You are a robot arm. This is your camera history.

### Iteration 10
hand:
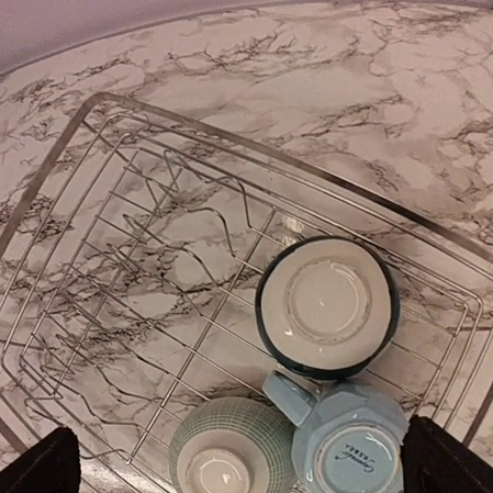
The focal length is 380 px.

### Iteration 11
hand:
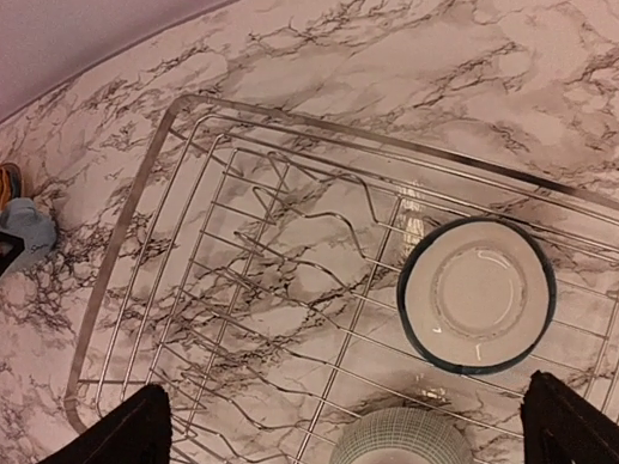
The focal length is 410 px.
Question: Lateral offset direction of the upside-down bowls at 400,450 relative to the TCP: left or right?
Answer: right

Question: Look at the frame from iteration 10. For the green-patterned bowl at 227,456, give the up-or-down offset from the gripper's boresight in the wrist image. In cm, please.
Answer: down 13.7

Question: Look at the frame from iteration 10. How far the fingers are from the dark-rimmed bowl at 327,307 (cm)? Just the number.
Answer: 16.2

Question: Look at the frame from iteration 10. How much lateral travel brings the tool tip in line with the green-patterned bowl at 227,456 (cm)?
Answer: left 0.5

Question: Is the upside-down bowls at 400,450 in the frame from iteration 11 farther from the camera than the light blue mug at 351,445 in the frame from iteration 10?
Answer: yes

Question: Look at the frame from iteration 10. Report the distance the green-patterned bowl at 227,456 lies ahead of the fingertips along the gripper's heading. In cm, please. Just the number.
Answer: 9.3

